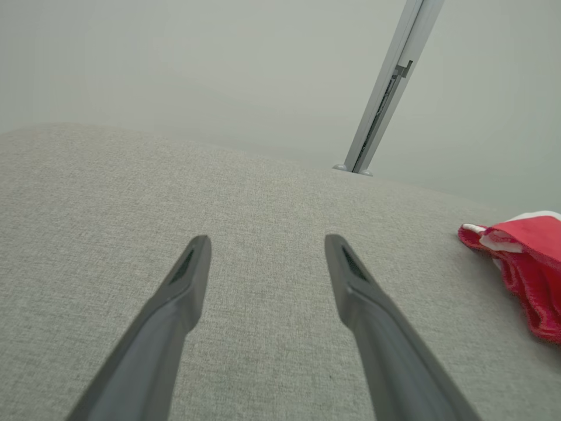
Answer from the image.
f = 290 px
Prompt: depth of point (180, 102)
(Unit: cm) Leave out the unit.
Response: 68.3

Prompt: depth of point (328, 314)
(Unit: cm) Leave out the unit.
Response: 19.0

Prompt: depth of point (516, 385)
(Unit: cm) Leave out the unit.
Response: 17.6

Prompt: depth of point (217, 79)
(Unit: cm) Leave out the unit.
Response: 65.4

Prompt: depth of point (461, 74)
(Unit: cm) Leave out the unit.
Response: 65.1

